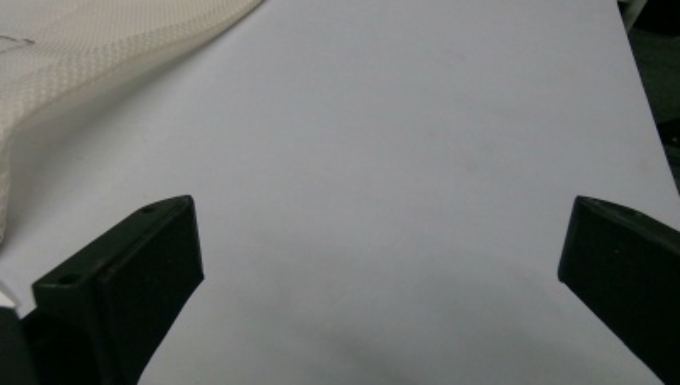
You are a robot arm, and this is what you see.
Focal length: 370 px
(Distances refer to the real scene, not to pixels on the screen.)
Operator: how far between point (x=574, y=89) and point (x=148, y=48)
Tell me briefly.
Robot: The distance of point (x=574, y=89) from point (x=148, y=48) is about 28.9 centimetres.
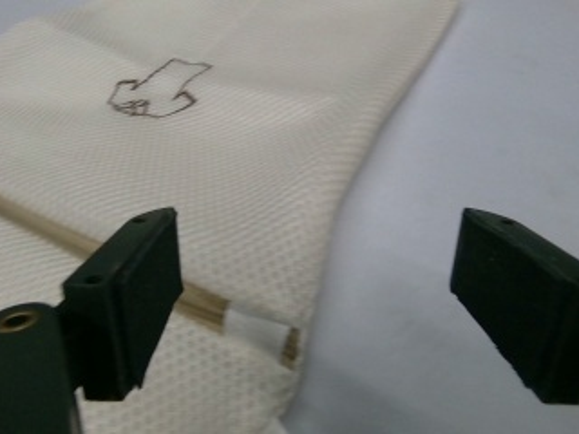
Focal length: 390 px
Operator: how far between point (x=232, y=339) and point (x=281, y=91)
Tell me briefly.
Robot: The distance of point (x=232, y=339) from point (x=281, y=91) is about 15.9 centimetres.
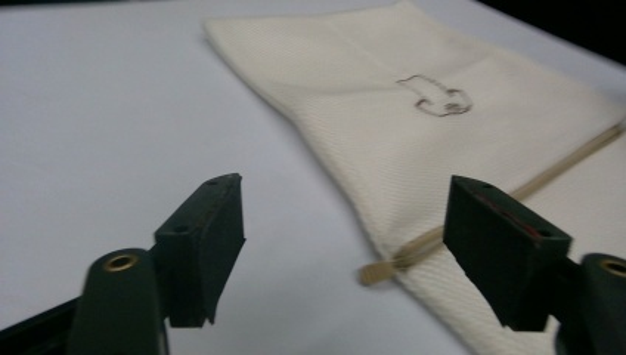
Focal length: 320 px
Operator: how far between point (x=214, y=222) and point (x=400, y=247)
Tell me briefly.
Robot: The distance of point (x=214, y=222) from point (x=400, y=247) is about 15.2 centimetres.
